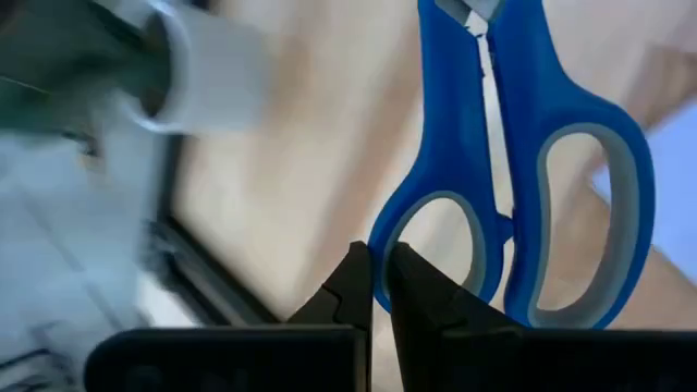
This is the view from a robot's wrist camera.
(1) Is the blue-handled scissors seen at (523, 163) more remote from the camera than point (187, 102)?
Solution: No
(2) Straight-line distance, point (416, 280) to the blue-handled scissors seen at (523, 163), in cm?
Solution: 4.4cm
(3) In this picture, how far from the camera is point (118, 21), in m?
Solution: 0.216m
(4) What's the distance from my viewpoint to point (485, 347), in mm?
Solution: 45mm
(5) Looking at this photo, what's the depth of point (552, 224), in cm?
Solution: 19.0cm
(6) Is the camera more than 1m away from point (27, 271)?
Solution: Yes
